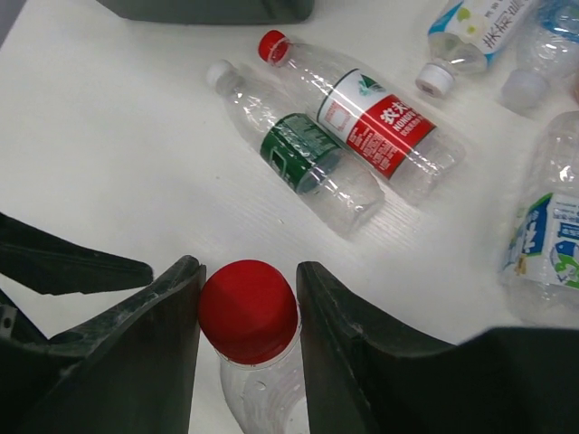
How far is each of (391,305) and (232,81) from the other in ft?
0.919

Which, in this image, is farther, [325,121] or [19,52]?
[19,52]

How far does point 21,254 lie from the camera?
0.596 ft

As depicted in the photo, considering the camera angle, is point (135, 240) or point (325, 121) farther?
point (135, 240)

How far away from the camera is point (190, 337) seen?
105 millimetres

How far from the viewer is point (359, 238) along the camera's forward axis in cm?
40.4

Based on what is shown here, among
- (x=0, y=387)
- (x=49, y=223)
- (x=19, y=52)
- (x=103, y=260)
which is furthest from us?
(x=19, y=52)

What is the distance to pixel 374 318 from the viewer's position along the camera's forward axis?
0.086m

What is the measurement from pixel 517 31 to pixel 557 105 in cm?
7.7

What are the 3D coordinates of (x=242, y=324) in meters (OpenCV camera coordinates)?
(-0.014, 0.032, 0.117)

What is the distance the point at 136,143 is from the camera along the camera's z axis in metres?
0.473

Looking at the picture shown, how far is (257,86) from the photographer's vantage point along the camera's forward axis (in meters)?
0.396

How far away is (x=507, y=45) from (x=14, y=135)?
0.608m

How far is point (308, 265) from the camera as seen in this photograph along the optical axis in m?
0.128

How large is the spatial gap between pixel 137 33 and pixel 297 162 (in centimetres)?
30.0

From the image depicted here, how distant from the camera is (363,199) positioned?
14.08 inches

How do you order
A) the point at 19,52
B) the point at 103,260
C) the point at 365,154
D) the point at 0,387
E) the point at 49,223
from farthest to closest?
the point at 19,52 → the point at 49,223 → the point at 365,154 → the point at 103,260 → the point at 0,387

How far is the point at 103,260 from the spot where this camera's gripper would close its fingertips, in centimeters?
10.1

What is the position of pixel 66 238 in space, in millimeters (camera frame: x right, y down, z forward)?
(-292, 28, 488)

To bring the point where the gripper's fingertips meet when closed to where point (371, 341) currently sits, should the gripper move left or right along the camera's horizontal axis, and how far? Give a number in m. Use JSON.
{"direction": "right", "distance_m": 0.029}

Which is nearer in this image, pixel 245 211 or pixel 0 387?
pixel 0 387

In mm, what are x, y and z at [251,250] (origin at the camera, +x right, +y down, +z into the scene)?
(-42, 37, 428)

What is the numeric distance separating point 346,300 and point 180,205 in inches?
15.12

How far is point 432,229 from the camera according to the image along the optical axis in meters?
0.389

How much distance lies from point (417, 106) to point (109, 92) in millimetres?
374

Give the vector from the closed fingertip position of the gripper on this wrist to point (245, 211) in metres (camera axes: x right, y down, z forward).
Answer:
(-0.035, -0.024, 0.285)

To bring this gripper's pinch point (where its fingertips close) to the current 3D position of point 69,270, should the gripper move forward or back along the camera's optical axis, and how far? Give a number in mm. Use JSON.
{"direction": "forward", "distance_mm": 49}
